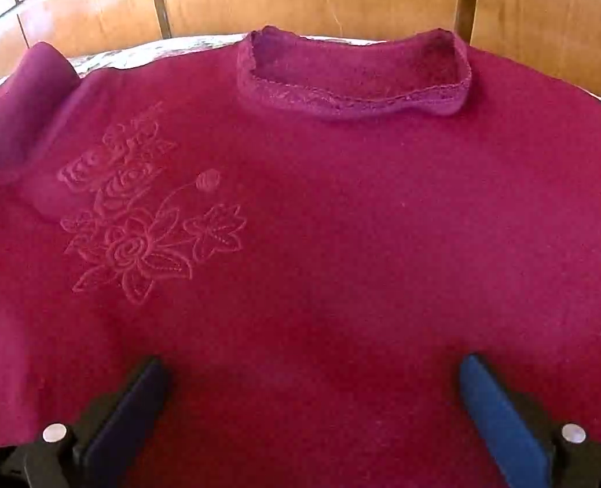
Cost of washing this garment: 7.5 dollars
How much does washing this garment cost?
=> Washing this garment costs 7.5 dollars.
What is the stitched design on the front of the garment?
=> Embroidered flowers and leaves
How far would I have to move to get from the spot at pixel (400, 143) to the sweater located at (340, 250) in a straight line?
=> About 2.5 in
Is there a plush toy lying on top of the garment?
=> No, there is no plush toy on the garment.
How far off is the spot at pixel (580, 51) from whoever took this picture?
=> About 9.7 in
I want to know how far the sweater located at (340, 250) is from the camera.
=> About 4.9 in
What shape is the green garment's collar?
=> The garment is actually dark red or magenta, and its collar is a rounded, raised band.
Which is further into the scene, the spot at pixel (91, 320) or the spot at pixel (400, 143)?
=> The spot at pixel (400, 143)
